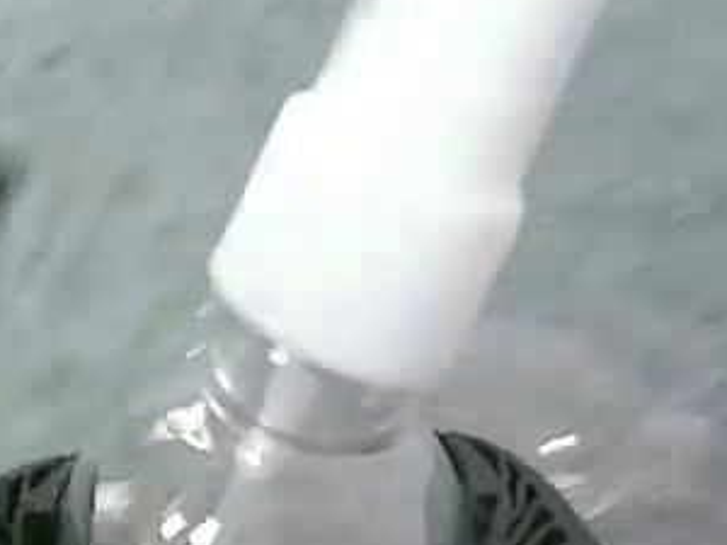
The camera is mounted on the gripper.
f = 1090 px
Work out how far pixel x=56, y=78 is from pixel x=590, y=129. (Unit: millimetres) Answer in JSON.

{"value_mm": 153}

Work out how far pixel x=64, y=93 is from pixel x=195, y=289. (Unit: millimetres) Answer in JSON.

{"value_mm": 79}

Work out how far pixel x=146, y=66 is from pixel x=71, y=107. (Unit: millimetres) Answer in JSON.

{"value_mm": 26}

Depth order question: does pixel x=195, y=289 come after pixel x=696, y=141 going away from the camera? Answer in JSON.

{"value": false}

